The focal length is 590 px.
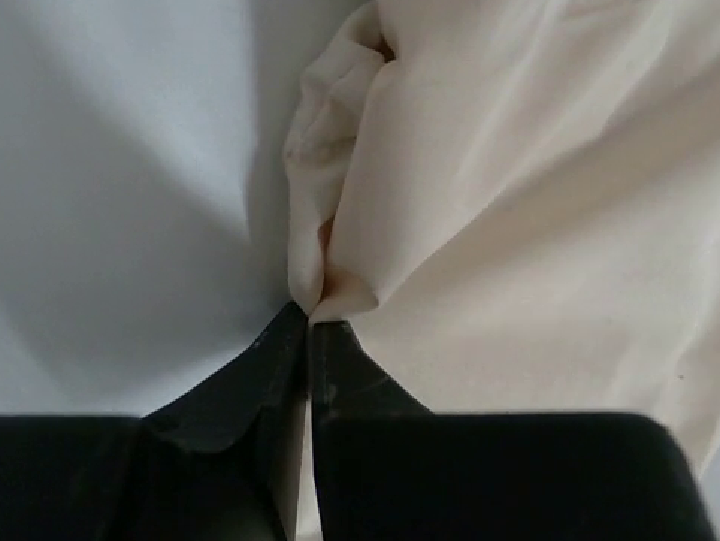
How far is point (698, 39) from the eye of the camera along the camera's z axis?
0.608ft

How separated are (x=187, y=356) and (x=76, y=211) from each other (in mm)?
46

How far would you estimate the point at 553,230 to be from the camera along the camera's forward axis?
6.90 inches

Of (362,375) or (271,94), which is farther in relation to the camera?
(271,94)

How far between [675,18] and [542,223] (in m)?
0.076

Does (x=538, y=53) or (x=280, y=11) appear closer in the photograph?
(x=280, y=11)

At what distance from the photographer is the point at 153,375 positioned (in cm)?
13.5

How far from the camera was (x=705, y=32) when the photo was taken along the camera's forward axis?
0.186m

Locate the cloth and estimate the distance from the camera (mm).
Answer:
(534, 184), 169 mm

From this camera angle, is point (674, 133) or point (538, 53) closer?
point (538, 53)

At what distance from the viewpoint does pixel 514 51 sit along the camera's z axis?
140 millimetres

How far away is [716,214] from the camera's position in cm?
21.8

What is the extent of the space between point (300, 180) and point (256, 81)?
2.3 cm

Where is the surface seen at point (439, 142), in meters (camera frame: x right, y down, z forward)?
(0.018, -0.029, 0.134)

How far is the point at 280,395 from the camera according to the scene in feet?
0.287

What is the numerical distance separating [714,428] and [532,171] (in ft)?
0.578

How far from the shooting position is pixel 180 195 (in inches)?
4.72

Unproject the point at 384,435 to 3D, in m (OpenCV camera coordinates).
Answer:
(0.001, 0.009, 0.034)
